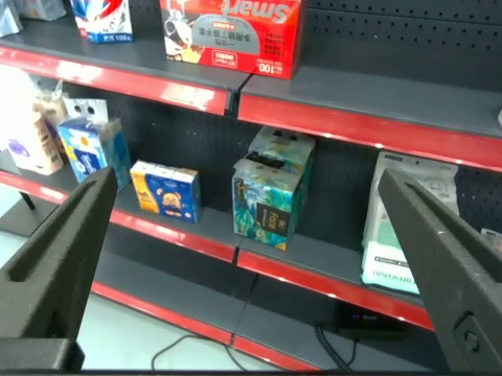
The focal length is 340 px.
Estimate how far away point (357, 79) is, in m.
0.56
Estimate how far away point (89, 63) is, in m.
0.61
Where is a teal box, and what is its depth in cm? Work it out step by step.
Pixel: (93, 139)
Opposite edges: (70, 161), (126, 146)
Size in pixels = √((126 − 70)² + (161 − 146)²) = 58 px
Physical size ≈ 15.1 cm
Distance from the camera = focal length × physical size ÷ size in pixels = 340 × 15.1 ÷ 58 = 88.5 cm
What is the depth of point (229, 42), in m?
0.56
